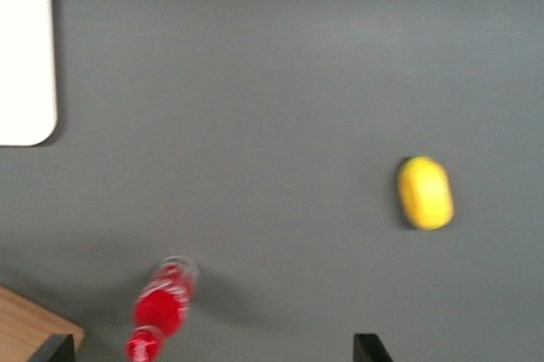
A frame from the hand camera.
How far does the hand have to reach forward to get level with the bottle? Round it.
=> 12 inches
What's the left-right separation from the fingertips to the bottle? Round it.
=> left 3 inches
